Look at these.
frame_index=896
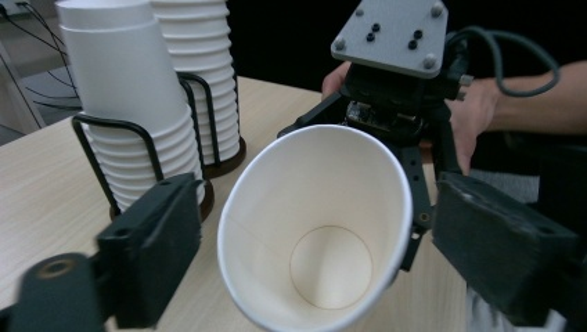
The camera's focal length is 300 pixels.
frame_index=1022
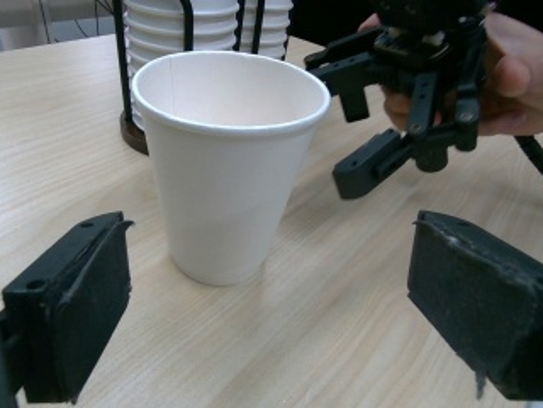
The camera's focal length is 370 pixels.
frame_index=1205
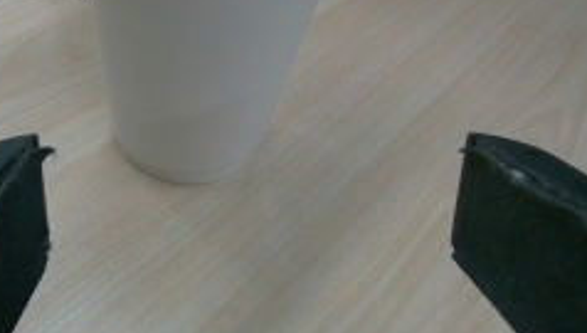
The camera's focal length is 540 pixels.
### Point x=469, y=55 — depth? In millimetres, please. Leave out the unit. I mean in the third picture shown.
299

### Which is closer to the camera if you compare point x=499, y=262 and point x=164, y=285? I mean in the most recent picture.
point x=499, y=262

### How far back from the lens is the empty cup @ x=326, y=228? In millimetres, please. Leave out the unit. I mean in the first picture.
165

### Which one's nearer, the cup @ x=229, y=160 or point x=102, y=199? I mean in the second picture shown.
cup @ x=229, y=160

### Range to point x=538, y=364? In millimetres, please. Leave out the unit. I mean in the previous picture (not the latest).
68

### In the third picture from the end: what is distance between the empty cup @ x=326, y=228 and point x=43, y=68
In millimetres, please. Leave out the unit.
1490

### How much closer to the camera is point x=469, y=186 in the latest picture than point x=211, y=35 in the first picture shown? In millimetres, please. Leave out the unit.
184

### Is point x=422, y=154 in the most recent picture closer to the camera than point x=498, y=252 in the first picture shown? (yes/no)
No

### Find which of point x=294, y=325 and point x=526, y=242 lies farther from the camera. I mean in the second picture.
point x=526, y=242

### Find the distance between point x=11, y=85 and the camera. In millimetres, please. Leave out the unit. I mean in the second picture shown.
353

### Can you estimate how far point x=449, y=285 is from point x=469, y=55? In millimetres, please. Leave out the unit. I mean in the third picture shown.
147

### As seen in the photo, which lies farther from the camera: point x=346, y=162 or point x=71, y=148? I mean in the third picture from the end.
point x=71, y=148

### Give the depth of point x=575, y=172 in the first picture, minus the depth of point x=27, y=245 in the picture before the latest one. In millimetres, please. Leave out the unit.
117

